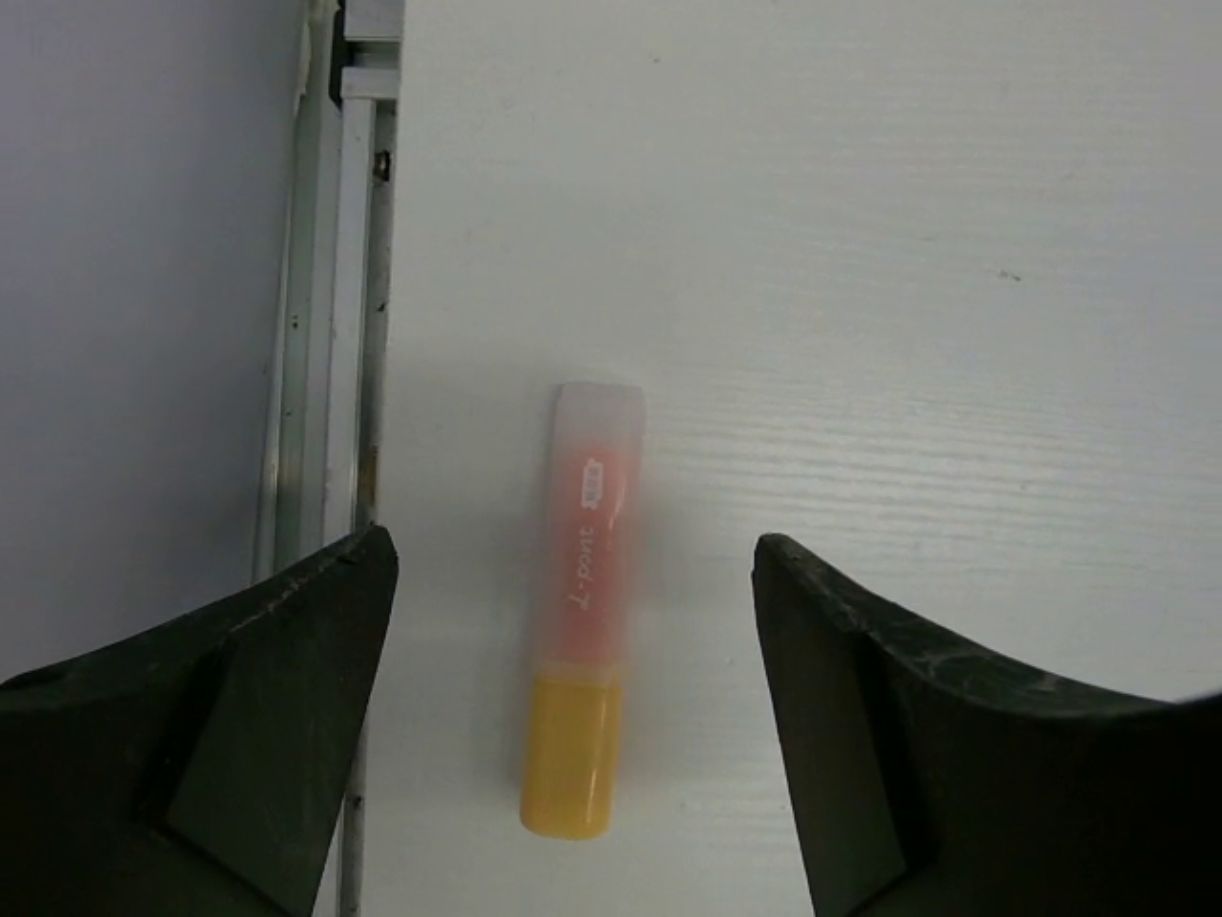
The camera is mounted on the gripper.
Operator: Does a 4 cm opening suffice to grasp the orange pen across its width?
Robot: yes
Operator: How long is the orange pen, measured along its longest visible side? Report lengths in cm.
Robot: 11.7 cm
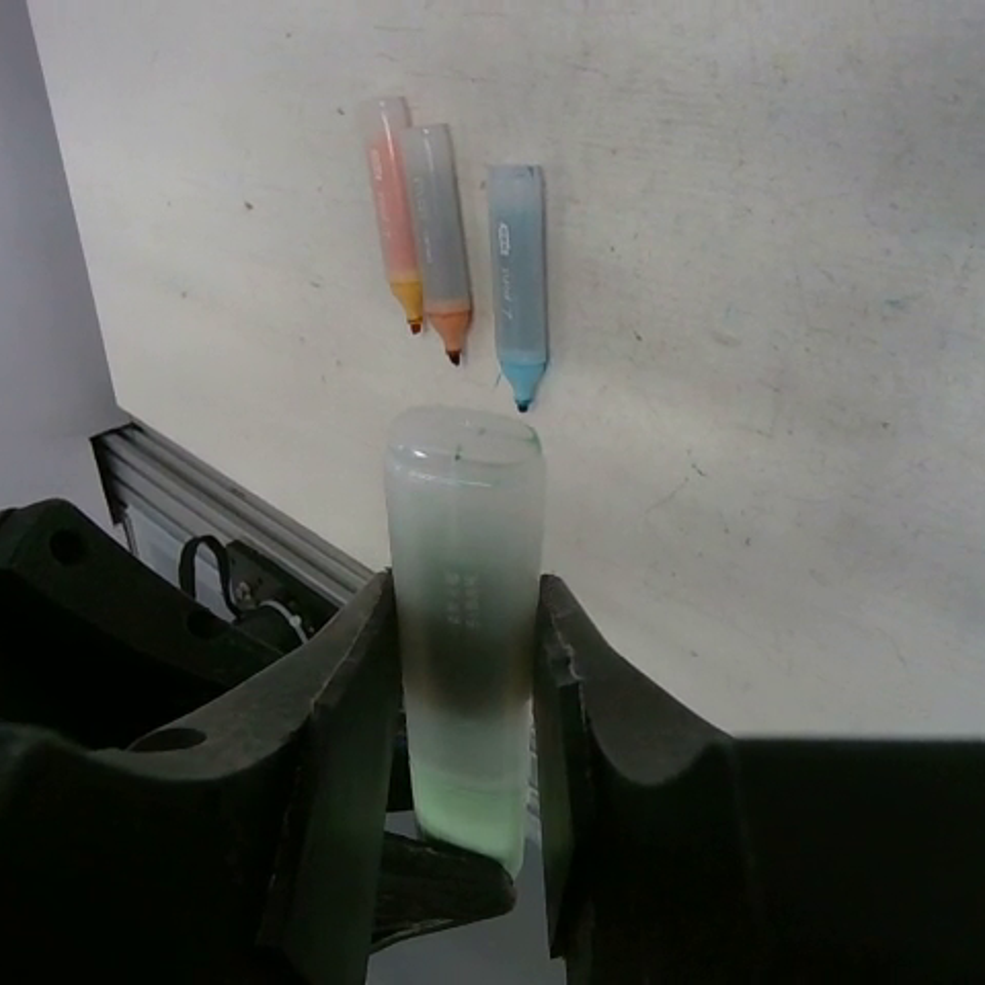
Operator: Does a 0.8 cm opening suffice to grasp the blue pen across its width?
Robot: no
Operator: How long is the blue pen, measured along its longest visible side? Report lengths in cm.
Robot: 10.1 cm
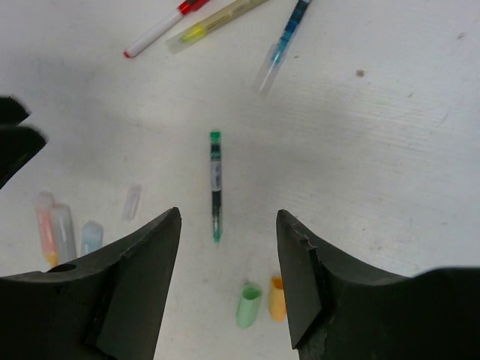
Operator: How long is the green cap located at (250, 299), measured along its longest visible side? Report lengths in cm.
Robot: 4.8 cm
